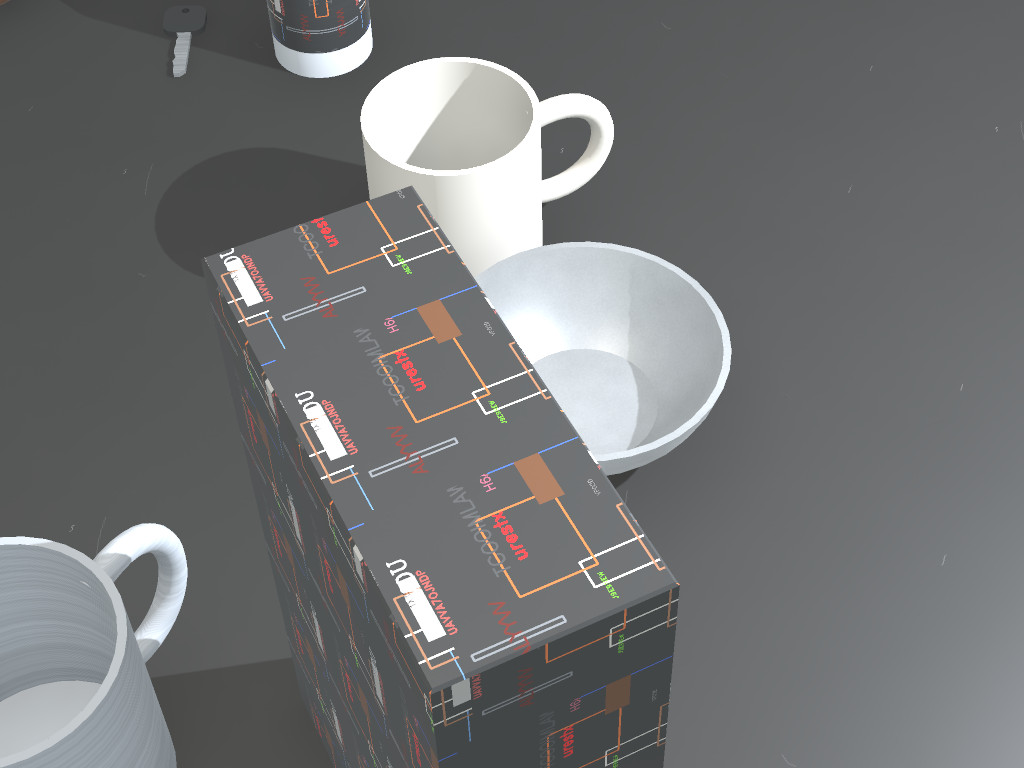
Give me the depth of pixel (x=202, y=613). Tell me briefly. Looks like 0.636 meters.
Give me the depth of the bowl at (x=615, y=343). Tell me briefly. Looks like 0.709 meters.
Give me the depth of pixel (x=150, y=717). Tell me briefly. Looks like 0.555 meters.
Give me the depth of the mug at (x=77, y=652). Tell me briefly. Looks like 0.599 meters.
